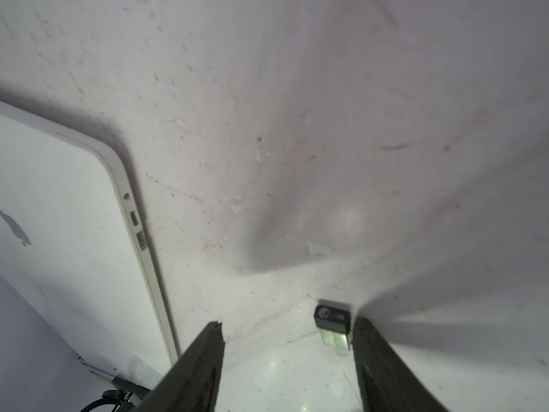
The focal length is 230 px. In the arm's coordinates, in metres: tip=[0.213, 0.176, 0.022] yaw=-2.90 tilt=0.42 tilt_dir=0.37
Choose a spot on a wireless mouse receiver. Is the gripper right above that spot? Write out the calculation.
Wireless mouse receiver: at (331, 317)
Spot straight below the gripper: (299, 305)
Gap right in the image: about 0.016 m
Gap up in the image: about 0.004 m
Image right, in the arm's axes = (cos(yaw), sin(yaw)) = (cos(-2.90), sin(-2.90)) = (-0.971, -0.239)
Image up, in the arm's axes = (-sin(yaw), cos(yaw)) = (0.239, -0.971)
Move = gap right * image right + gap up * image up = 0.016 * (-0.971, -0.239) + 0.004 * (0.239, -0.971) = (-0.015, -0.008) m
Target = tip + move = (0.213, 0.176) + (-0.015, -0.008) = (0.198, 0.168) m
Distance to move = sqrt((-0.015)^2 + (-0.008)^2) = 0.017 m
Lined up (within 0.02 m)? 0.017 < 0.02, so yes
